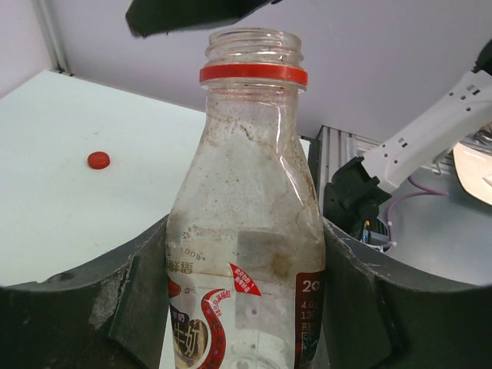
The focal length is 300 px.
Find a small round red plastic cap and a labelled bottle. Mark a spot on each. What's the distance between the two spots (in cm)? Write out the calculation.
Small round red plastic cap: at (98, 161), depth ≈ 58.1 cm
Labelled bottle: at (244, 241), depth ≈ 10.2 cm
Gap in the image plane ≈ 30.0 cm
Depth gap = 58.1 - 10.2 = 47.9 cm
Total distance = sqrt(gap in the image plane^2 + depth gap^2) = sqrt(30.0^2 + 47.9^2) = 56.5 cm
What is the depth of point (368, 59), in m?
0.664
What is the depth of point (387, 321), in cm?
6.6
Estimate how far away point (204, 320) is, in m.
0.105
